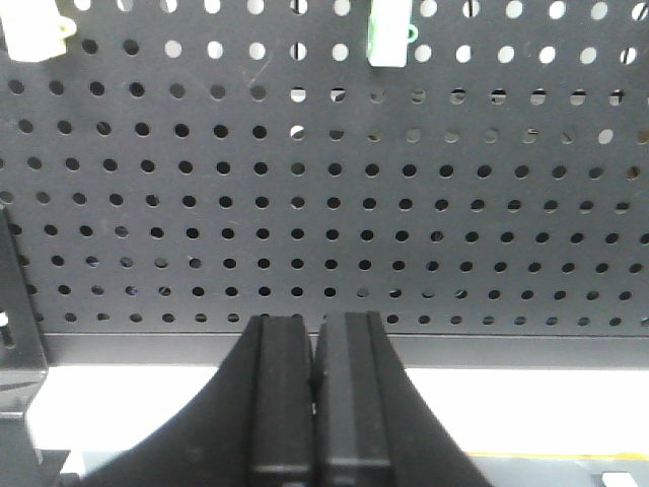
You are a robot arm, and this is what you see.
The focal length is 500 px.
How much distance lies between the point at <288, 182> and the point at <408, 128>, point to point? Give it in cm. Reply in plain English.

Roughly 6 cm in a straight line.

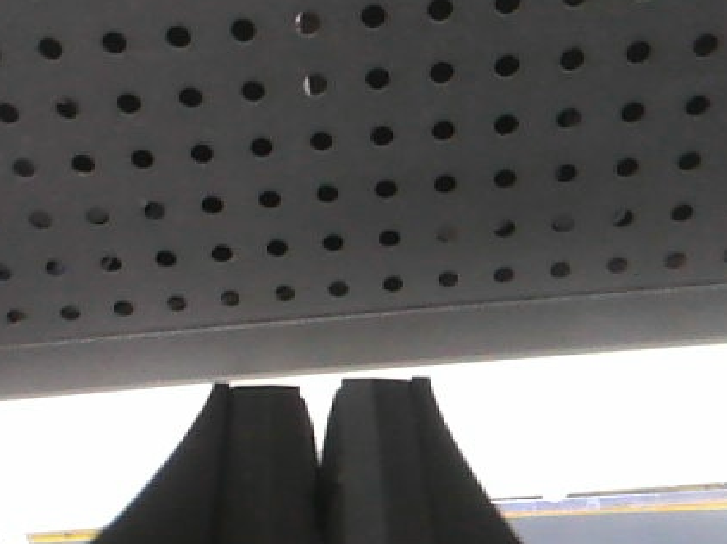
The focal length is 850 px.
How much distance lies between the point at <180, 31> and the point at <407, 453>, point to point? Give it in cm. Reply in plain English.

Roughly 15 cm in a straight line.

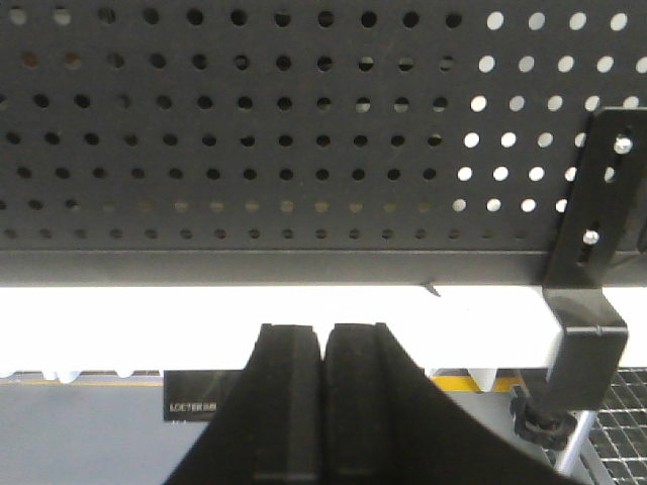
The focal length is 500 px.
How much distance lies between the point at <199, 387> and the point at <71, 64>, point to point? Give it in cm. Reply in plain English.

Roughly 15 cm in a straight line.

